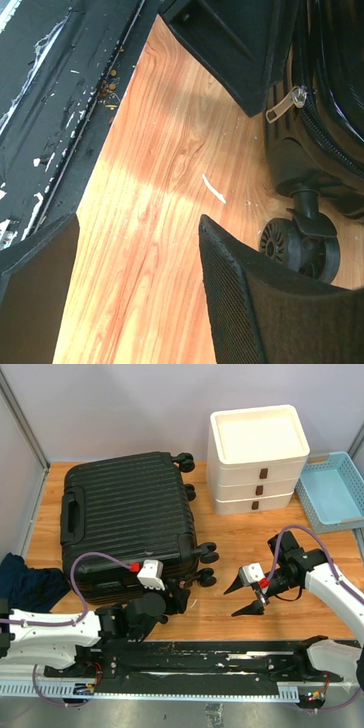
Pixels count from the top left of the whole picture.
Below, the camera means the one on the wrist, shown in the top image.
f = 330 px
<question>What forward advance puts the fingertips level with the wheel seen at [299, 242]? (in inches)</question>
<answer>Around 1.6 inches.</answer>
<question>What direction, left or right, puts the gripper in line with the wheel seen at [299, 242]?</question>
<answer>Right.</answer>
